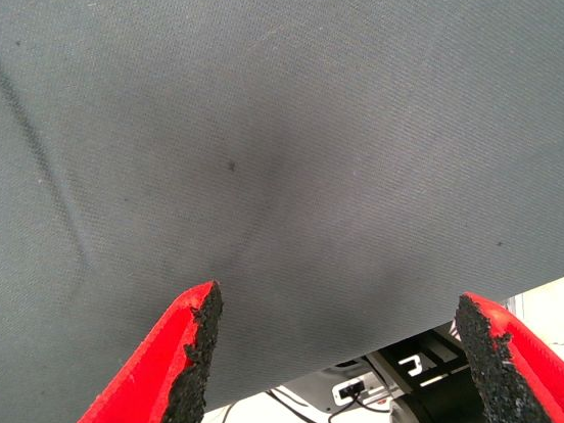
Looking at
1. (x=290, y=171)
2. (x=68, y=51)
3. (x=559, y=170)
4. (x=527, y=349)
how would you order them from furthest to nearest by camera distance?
(x=559, y=170) > (x=290, y=171) > (x=68, y=51) > (x=527, y=349)

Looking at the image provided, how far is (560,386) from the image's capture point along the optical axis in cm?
6.5

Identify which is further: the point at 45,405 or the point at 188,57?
the point at 45,405

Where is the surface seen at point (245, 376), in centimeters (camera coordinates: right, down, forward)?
(-1.3, 5.9, 14.3)

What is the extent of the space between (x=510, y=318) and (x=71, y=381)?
129 millimetres

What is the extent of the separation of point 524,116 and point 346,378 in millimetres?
852

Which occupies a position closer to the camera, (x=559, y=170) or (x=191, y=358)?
(x=191, y=358)

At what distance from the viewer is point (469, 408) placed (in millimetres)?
404

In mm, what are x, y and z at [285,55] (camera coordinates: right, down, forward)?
(1, -45, 113)

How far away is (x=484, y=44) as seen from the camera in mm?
124

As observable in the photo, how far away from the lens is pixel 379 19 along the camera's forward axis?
11.5cm

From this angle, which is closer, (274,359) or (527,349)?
(527,349)

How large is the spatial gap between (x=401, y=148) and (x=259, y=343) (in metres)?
0.08

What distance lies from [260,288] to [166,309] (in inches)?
1.20

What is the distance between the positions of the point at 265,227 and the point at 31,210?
2.59 inches

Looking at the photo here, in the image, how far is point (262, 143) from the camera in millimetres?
119

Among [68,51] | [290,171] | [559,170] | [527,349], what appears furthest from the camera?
[559,170]

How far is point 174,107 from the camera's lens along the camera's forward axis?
111 mm

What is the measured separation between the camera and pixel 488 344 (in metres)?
0.08

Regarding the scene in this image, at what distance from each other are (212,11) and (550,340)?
1.62 m

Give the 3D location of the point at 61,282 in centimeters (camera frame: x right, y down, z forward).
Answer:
(-6.5, 2.1, 12.0)

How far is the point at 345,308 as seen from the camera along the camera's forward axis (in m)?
0.14

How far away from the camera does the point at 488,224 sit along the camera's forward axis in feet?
0.48
